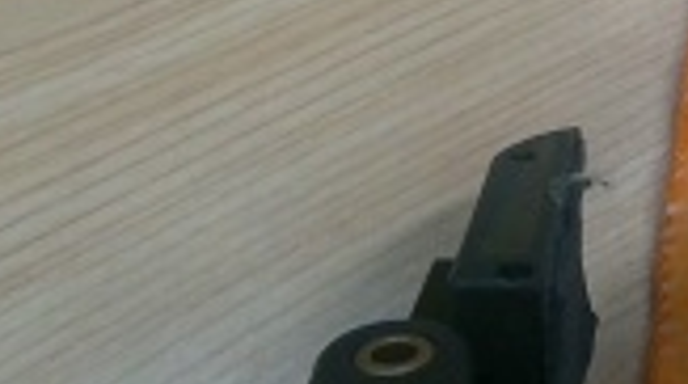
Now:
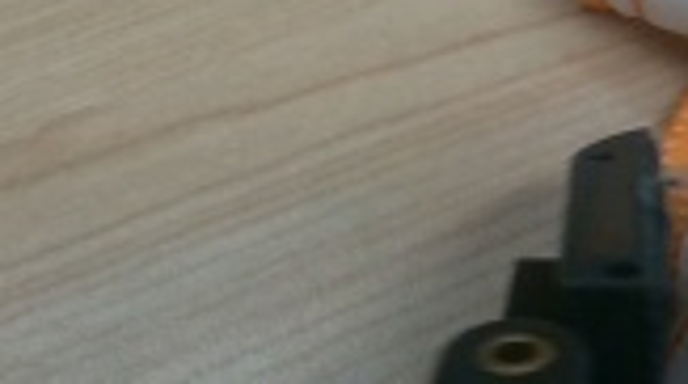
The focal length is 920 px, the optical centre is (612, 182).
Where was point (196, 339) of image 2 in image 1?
[231, 69]
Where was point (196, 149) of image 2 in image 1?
out of view
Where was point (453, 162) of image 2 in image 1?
out of view
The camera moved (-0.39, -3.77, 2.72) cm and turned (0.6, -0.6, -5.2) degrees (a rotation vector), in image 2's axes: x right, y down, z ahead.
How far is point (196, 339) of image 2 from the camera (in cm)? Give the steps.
Same point in image 1: (231, 69)
Lens distortion: small
Corrected for the turn = (231, 69) rotated by (-0.6, 0.6, 5.2) degrees = (254, 46)
Disparity in y = 46 - 339 = -293 px
Pixels from centre = 46 - 182 = -136 px
Depth = (focal length * move down - pixels from centre * move ahead) / disparity = (920 * (-3.77) - (-136) * 2.72) / (-293) = (-3468.4 - (-369.92)) / (-293) = -3098.48 / (-293) = 10.6 cm
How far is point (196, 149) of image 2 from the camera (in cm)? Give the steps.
Same point in image 1: out of view, so can't triangulate
Estimated depth ≈ 11.6 cm
